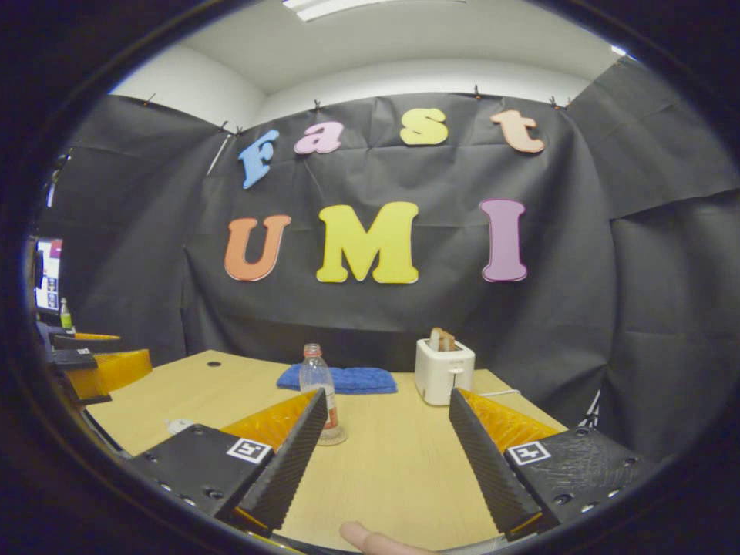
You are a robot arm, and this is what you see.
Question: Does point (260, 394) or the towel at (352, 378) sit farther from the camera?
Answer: the towel at (352, 378)

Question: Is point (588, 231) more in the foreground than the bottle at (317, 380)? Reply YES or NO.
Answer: NO

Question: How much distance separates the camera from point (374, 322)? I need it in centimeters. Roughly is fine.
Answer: 80 cm

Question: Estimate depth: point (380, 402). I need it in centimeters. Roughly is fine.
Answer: 58 cm

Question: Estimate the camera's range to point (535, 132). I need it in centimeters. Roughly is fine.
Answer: 69 cm

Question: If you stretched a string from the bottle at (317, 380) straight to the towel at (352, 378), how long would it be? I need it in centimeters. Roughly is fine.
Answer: 33 cm

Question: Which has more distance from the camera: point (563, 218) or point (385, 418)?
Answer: point (563, 218)

